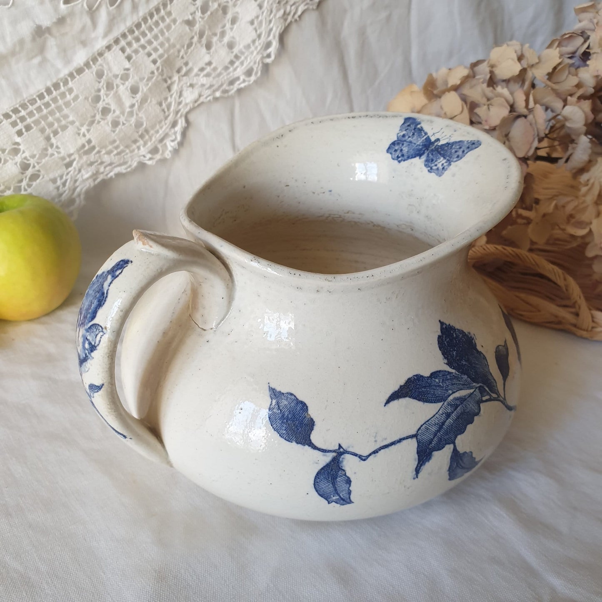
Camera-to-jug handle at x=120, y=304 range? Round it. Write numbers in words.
forty-two centimetres
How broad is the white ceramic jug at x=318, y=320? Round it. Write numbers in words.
twenty-three centimetres
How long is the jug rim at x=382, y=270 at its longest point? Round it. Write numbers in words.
sixteen centimetres
